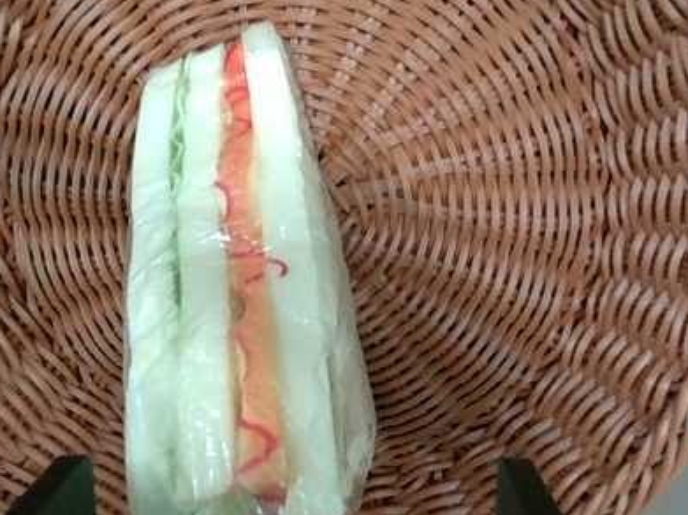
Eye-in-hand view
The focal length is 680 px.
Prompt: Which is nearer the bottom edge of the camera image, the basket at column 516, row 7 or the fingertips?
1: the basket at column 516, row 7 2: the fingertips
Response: 2

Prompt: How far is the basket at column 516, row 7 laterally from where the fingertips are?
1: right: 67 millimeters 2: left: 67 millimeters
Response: 1

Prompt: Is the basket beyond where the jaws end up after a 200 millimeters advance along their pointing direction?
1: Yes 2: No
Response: 2

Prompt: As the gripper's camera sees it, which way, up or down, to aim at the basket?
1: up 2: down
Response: 1

